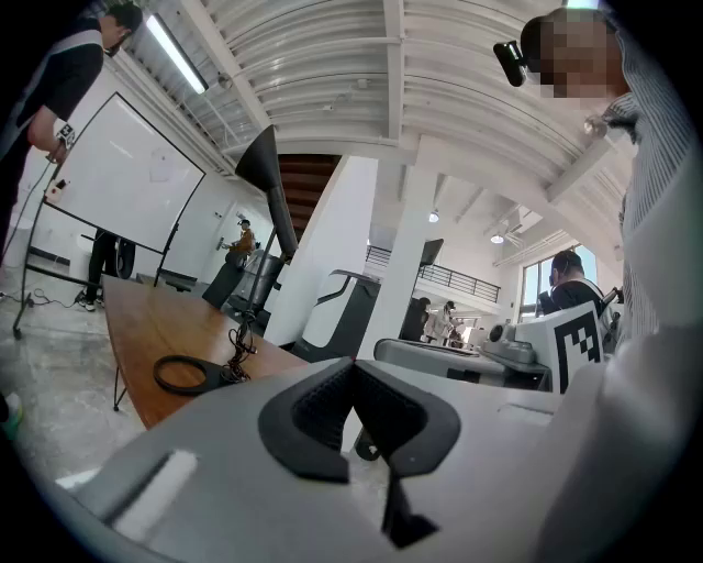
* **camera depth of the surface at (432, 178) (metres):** 1.20
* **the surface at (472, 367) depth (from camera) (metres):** 0.10
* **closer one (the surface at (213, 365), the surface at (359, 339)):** surface at (213, 365)
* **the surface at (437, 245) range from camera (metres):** 1.62
